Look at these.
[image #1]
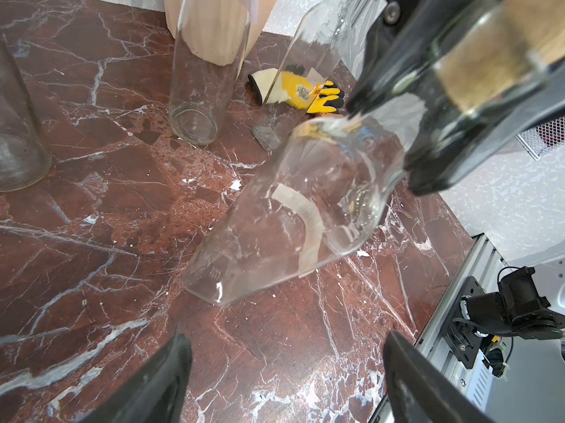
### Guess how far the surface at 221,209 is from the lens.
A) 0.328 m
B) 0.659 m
A

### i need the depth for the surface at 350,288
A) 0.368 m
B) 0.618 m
A

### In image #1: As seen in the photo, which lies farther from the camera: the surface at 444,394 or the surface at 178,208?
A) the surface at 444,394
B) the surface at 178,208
B

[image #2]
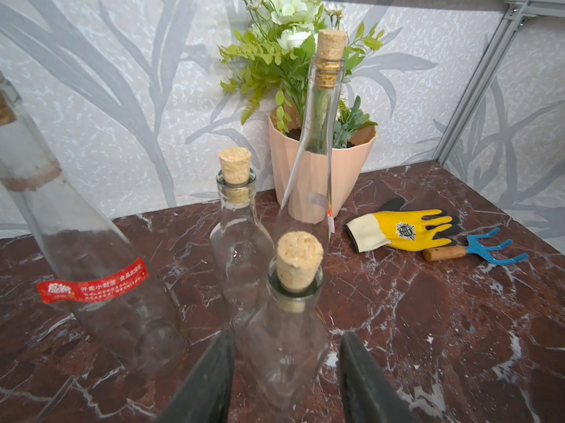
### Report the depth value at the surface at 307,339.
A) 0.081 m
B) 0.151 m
B

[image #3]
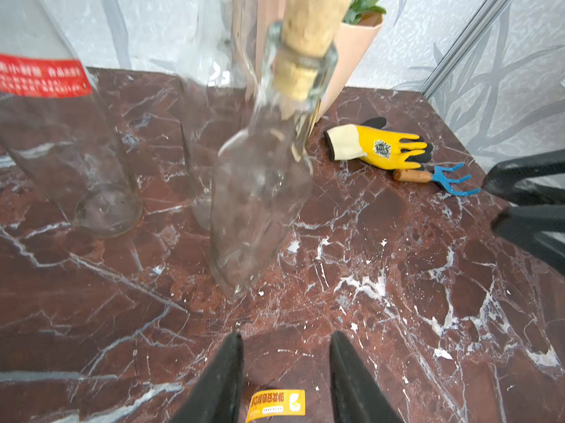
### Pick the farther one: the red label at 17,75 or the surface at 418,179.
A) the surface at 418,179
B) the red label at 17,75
A

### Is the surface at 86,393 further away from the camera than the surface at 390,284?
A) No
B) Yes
A

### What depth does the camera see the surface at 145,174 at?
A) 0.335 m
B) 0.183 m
A

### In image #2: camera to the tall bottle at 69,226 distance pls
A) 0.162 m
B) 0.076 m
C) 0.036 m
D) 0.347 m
A

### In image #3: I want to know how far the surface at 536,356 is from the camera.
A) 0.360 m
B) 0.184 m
A

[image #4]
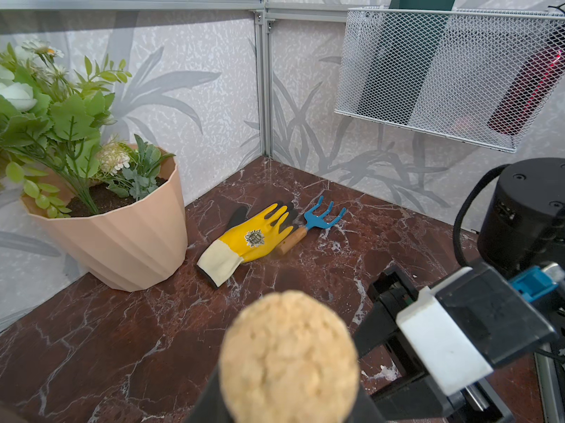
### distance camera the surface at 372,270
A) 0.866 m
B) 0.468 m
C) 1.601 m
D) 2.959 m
B

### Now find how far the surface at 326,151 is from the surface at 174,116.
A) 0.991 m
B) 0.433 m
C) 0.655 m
B

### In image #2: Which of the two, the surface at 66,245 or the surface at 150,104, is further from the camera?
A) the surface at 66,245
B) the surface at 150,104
B

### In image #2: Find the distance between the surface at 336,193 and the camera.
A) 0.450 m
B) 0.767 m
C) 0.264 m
A

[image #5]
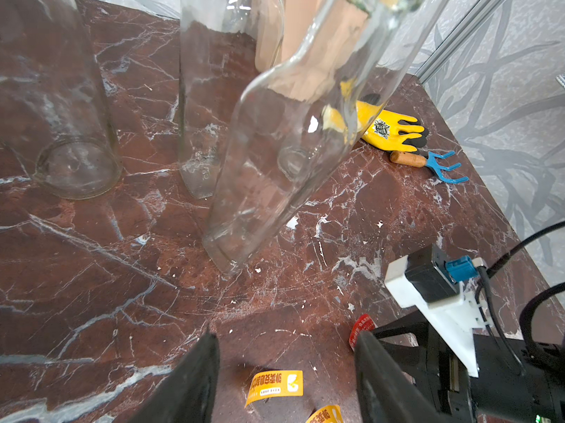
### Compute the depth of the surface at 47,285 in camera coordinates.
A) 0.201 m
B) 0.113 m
A

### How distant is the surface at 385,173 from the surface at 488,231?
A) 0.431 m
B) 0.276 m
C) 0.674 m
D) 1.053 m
B

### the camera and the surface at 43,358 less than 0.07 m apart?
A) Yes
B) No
B

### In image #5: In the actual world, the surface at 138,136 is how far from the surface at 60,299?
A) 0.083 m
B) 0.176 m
B

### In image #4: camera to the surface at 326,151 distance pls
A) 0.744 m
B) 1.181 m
A

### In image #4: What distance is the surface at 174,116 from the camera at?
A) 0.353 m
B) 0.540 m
B

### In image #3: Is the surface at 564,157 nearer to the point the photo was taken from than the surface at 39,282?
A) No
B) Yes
B

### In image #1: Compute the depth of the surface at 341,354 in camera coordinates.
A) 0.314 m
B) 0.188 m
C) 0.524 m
A

